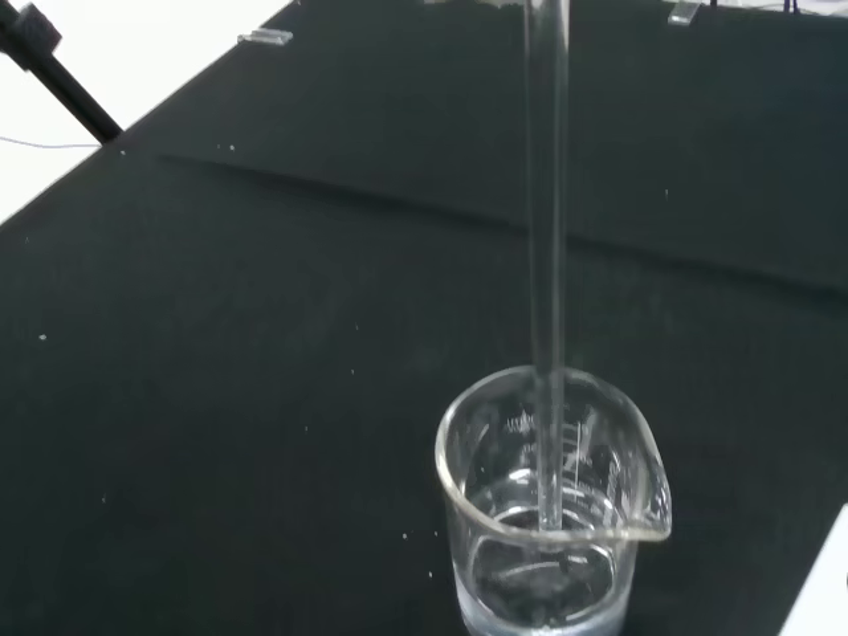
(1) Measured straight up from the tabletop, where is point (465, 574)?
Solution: Its height is 38 mm.
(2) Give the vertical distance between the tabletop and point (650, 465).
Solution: It's 92 mm up.
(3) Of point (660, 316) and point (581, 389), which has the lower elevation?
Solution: It's point (660, 316).
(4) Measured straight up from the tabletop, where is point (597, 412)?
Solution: It's 83 mm up.
